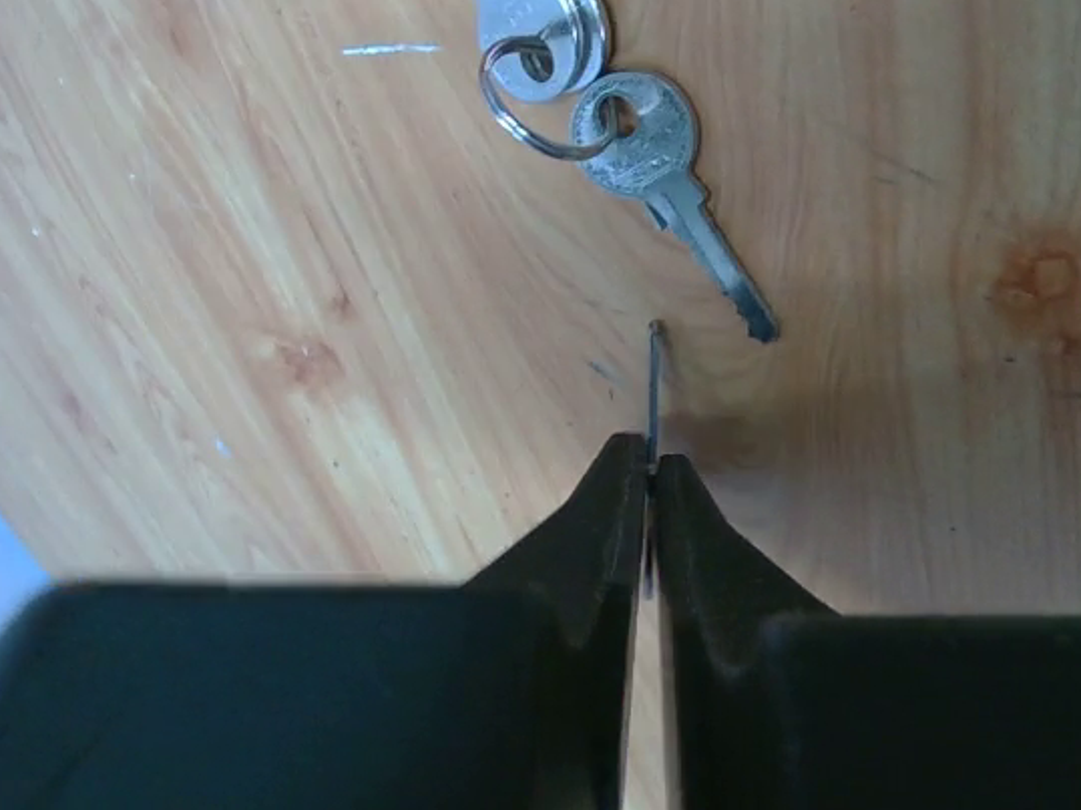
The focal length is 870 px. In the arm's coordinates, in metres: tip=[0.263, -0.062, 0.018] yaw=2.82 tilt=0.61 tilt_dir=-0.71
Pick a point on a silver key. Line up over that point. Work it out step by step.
Silver key: at (643, 169)
Spot straight below the gripper: (667, 446)
Error right in the image ~ -0.003 m
Error up in the image ~ 0.053 m
Image right, in the arm's axes = (cos(yaw), sin(yaw)) = (cos(2.82), sin(2.82)) = (-0.949, 0.316)
Image up, in the arm's axes = (-sin(yaw), cos(yaw)) = (-0.316, -0.949)
Move = error right * image right + error up * image up = -0.003 * (-0.949, 0.316) + 0.053 * (-0.316, -0.949) = (-0.014, -0.051) m
New position = tip + move = (0.263, -0.062) + (-0.014, -0.051) = (0.249, -0.113) m
Length of the move = sqrt((-0.014)**2 + (-0.051)**2) = 0.053 m
Lined up before the move (within 0.02 m)? 0.053 >= 0.02, so no
